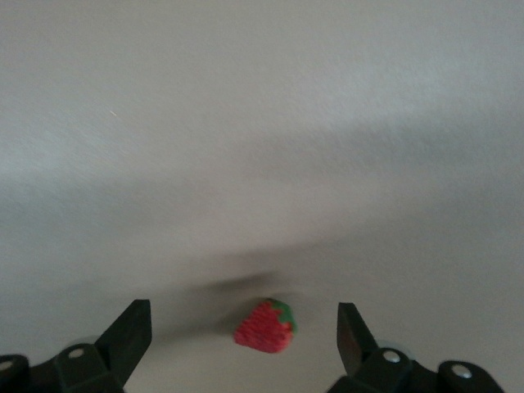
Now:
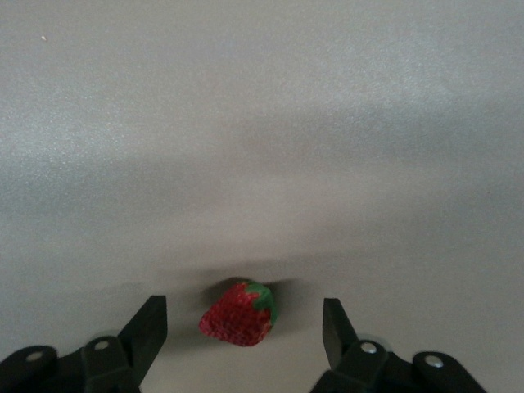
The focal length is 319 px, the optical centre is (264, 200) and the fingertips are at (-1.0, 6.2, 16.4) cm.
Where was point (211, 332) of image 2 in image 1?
[244, 341]
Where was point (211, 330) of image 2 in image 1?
[244, 340]
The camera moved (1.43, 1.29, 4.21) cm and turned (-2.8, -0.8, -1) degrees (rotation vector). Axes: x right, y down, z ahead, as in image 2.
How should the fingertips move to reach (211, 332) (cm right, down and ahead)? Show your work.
Match in image 1: (244, 341)
Lens distortion: small
Corrected for the turn = (244, 341) rotated by (2.8, 0.8, 1) degrees = (247, 322)
Shift in x = 247 - 211 = 36 px
Pixels from centre = 247 - 264 = -17 px
Depth = (focal length · move right - pixels from centre · move ahead) / shift = (319 · 1.43 - (-17) · 4.21) / 36 = (456.17 - (-71.57)) / 36 = 527.74 / 36 = 14.7 cm
Right of the camera = (x - centre x) · depth / focal length = (211 - 264) · 14.7 / 319 = -2.4 cm
Down from the camera = (y - centre y) · depth / focal length = (332 - 200) · 14.7 / 319 = 6.1 cm
From the fingertips = (right, down, depth) - fingertips = (-2.4, 6.1, 14.7) - (-1.0, 6.2, 16.4) = (-1.4, -0.1, -1.7) cm
Between the fingers? yes
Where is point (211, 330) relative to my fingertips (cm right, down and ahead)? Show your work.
Match in image 1: (244, 340)
Lens distortion: small
Corrected for the turn = (244, 340) rotated by (2.8, 0.8, 1) degrees = (247, 321)
Shift in x = 247 - 211 = 36 px
Pixels from centre = 247 - 264 = -17 px
Depth = (focal length · move right - pixels from centre · move ahead) / shift = (319 · 1.43 - (-17) · 4.21) / 36 = (456.17 - (-71.57)) / 36 = 527.74 / 36 = 14.7 cm
Right of the camera = (x - centre x) · depth / focal length = (211 - 264) · 14.7 / 319 = -2.4 cm
Down from the camera = (y - centre y) · depth / focal length = (330 - 200) · 14.7 / 319 = 6.0 cm
From the fingertips = (right, down, depth) - fingertips = (-2.4, 6.0, 14.7) - (-1.0, 6.2, 16.4) = (-1.4, -0.2, -1.7) cm
Between the fingers? yes
